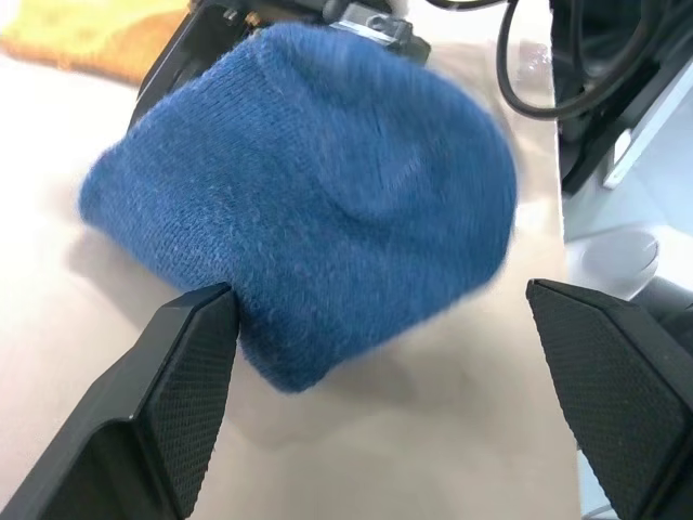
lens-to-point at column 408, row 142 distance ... 4 in
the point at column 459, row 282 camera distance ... 4 in
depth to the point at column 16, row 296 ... 5 in
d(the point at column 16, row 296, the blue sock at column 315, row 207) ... 4 in
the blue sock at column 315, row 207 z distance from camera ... 4 in
